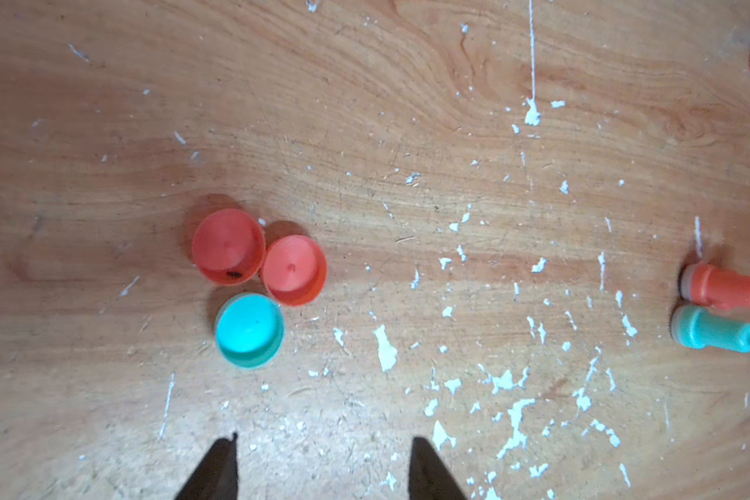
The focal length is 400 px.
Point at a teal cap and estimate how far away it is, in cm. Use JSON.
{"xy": [249, 331], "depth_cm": 15.3}
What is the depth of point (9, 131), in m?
0.13
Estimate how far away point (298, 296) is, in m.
0.16
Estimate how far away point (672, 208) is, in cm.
26.3
